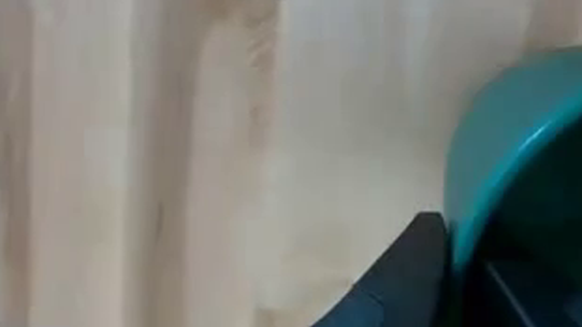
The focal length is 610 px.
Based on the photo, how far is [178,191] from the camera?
0.642 ft

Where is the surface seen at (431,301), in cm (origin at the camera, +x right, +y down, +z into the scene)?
(1.6, 1.6, 6.9)

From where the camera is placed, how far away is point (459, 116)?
0.575ft

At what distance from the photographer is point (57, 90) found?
0.193 meters

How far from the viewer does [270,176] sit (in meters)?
0.190

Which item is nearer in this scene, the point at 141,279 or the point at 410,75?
the point at 410,75

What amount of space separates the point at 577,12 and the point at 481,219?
0.366 feet

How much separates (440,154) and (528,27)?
45 millimetres

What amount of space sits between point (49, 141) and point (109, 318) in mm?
61

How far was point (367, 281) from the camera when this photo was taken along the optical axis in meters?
0.075

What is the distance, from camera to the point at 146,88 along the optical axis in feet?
0.618

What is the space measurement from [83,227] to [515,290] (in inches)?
6.38

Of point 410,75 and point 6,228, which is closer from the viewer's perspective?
point 410,75

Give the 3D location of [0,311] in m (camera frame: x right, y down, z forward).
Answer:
(-0.094, 0.048, 0.217)

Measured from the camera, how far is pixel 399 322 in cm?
6.4

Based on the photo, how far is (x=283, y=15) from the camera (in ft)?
0.578

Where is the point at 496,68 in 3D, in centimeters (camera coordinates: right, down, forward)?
(6.0, -2.8, 16.9)

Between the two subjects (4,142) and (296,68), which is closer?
(296,68)

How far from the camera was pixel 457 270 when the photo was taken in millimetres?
82

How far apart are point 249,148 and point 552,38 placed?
3.76 inches

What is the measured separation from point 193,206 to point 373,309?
0.134 meters
